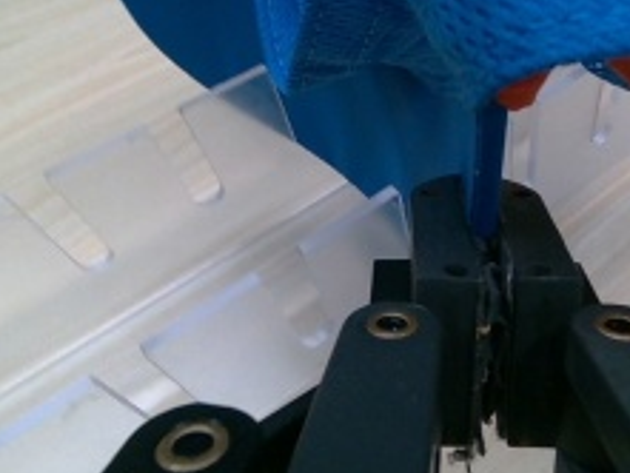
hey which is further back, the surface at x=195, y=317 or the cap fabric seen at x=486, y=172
surface at x=195, y=317
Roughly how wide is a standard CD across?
About 12 cm
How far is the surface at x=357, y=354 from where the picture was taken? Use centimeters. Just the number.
6.9
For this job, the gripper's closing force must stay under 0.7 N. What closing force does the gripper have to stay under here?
0.7 N
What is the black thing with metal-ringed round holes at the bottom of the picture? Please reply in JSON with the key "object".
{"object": "gripper"}
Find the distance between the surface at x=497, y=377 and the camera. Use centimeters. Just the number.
8.5
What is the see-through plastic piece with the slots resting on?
The clear slotted plastic is resting on a pale wood-grain surface.
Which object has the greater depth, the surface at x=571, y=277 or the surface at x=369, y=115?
surface at x=369, y=115
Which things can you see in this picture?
Blue fabric item, black gripper, clear slotted plastic, wood-grain surface
